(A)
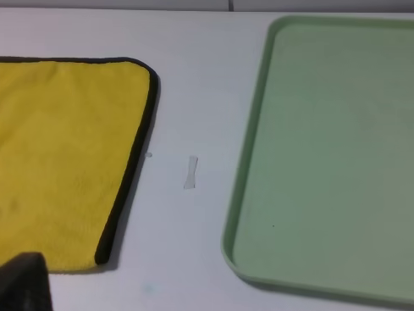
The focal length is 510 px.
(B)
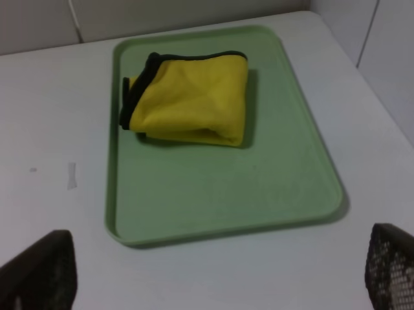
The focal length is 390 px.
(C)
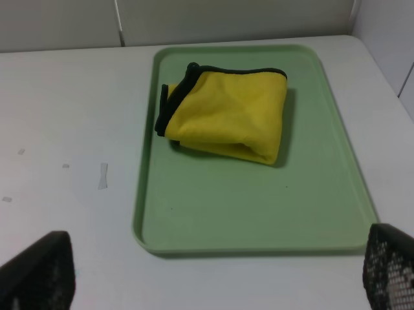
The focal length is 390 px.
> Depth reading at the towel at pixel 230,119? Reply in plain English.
The distance from the camera to the towel at pixel 230,119 is 49.3 centimeters.
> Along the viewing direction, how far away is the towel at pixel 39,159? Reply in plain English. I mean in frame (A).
Relative to the camera, the towel at pixel 39,159 sits at a depth of 51.7 centimeters.
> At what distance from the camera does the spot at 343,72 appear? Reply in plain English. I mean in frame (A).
From where the picture was taken, the spot at 343,72 is about 57.0 centimeters away.
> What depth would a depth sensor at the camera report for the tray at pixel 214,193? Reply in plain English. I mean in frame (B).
The photo places the tray at pixel 214,193 at a depth of 44.8 centimeters.
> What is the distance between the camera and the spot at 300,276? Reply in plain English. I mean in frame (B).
The distance from the camera to the spot at 300,276 comes out to 38.4 centimeters.
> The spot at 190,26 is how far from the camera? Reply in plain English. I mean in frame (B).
The spot at 190,26 has a depth from the camera of 67.3 centimeters.
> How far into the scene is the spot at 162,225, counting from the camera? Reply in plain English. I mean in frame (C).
The depth of the spot at 162,225 is 43.0 centimeters.
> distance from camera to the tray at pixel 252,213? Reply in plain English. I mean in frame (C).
The scene depth at the tray at pixel 252,213 is 43.8 centimeters.
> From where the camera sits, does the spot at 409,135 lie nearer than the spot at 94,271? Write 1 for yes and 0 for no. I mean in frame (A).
0
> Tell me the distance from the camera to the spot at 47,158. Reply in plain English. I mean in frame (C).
From the lens, the spot at 47,158 is about 50.0 centimeters away.
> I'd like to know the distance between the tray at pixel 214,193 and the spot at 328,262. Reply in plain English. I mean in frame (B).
From the tray at pixel 214,193 to the spot at 328,262 it is 14.1 centimeters.
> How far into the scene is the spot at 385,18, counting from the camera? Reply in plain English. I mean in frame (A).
The estimated depth of the spot at 385,18 from the camera is 61.2 centimeters.
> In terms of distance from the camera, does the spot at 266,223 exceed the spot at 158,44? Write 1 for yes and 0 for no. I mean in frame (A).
0
